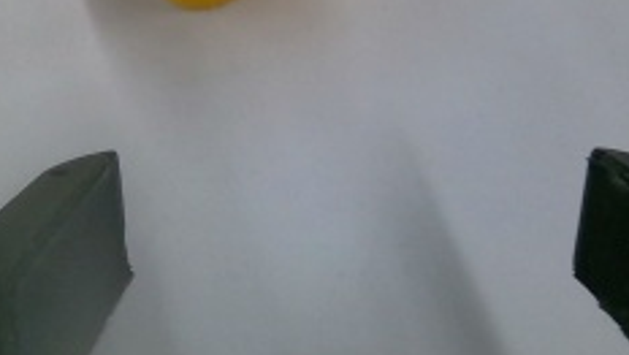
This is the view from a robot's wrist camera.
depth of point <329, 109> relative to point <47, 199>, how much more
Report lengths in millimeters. 89
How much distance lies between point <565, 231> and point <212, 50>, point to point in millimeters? 113
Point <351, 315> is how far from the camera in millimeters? 162
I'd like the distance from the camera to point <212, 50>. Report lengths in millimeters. 173
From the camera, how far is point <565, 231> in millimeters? 164
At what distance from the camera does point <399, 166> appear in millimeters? 167
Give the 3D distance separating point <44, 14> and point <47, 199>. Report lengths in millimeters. 117
